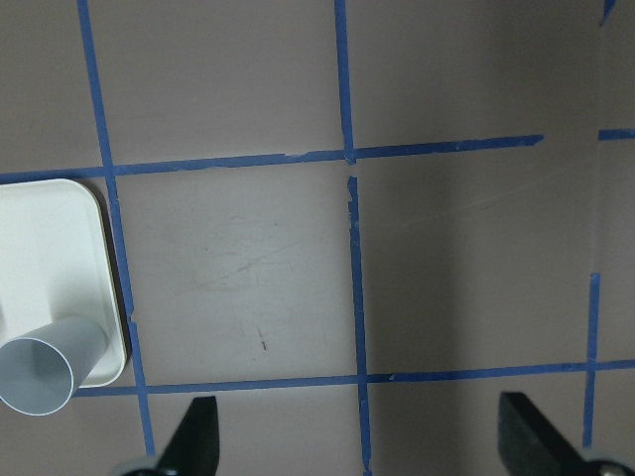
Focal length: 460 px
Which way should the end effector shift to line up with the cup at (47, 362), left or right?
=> left
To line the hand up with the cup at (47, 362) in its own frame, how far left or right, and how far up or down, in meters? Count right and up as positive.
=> (-0.291, -0.101)
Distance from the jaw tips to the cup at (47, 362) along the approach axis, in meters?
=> 0.293
